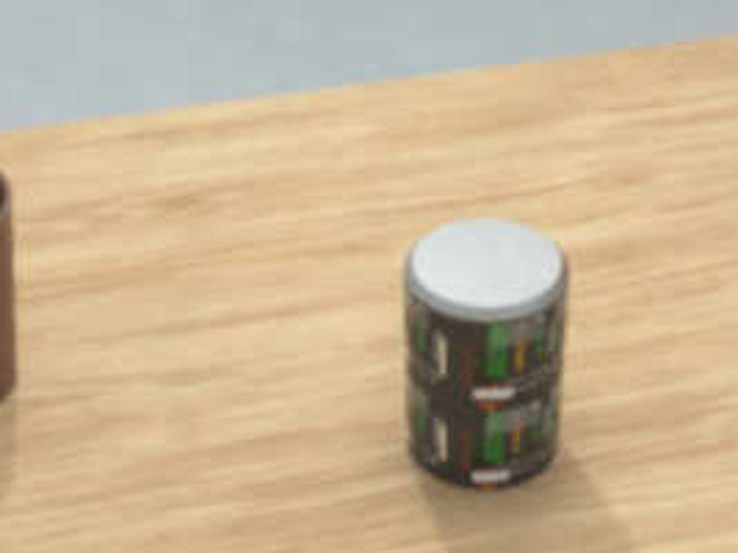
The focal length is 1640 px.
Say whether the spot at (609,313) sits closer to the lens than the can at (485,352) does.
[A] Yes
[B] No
[B] No
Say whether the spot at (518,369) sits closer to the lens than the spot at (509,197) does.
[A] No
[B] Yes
[B] Yes
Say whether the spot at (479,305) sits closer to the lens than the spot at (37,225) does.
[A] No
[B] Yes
[B] Yes
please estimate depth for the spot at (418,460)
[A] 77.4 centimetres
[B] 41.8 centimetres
[A] 77.4 centimetres
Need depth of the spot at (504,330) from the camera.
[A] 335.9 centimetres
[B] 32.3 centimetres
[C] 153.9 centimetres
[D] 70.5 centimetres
[D] 70.5 centimetres
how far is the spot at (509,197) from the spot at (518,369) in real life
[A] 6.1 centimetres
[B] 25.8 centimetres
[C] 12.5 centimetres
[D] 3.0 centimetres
[B] 25.8 centimetres
